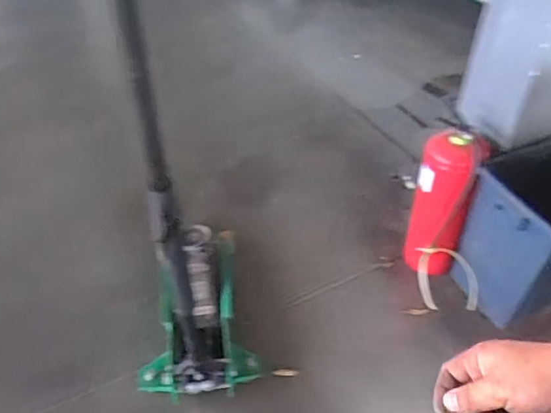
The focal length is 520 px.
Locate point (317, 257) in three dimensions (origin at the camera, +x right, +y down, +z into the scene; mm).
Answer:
(153, 184, 1884)

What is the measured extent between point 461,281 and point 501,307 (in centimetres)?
14.5

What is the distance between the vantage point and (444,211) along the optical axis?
4.912 ft

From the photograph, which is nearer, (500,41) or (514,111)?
(500,41)

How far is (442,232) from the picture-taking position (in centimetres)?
151.8

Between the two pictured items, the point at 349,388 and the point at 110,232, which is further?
the point at 110,232

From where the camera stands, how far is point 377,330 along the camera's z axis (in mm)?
1626

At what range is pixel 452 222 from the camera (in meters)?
1.49

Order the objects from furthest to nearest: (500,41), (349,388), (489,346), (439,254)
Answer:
(439,254)
(349,388)
(500,41)
(489,346)

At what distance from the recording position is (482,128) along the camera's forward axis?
1.47 meters

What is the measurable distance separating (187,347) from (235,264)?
50.4cm

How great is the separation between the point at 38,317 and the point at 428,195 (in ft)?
4.09

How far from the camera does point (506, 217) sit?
1386 millimetres

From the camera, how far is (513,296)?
1.48 meters

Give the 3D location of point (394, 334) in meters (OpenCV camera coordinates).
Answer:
(0.360, 0.390, 1.583)

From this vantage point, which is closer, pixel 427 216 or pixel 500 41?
pixel 500 41

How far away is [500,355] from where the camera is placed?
0.49 metres

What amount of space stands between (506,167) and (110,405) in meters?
1.28

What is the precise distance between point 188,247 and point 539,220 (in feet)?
3.24

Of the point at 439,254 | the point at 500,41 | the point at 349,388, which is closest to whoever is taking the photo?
the point at 500,41

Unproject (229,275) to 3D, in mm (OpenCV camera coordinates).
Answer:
(-152, 224, 1672)

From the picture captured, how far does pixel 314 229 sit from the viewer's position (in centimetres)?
192.0

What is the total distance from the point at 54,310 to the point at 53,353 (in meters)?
0.13
